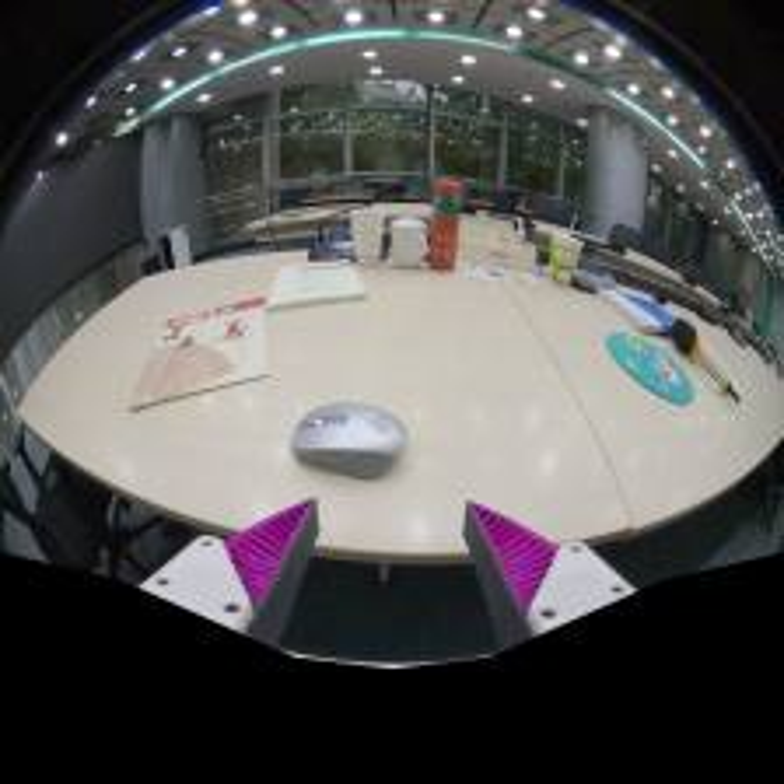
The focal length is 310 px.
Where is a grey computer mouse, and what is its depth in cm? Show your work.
Position in the image: (348, 435)
Opposite edges: (340, 470), (360, 403)
Size in the image = √((360 - 340)² + (470 - 403)²) = 70 px
True size ≈ 5.9 cm
Distance from the camera = focal length × true size / size in the image = 310 × 5.9 / 70 = 26.1 cm
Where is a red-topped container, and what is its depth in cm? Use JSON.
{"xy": [446, 232], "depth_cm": 62.6}
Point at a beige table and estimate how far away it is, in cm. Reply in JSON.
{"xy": [456, 369], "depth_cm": 36.9}
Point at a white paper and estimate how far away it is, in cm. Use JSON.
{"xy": [316, 285], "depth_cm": 56.9}
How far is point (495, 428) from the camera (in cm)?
29.2
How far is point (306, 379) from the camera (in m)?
0.348
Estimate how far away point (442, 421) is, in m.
0.300
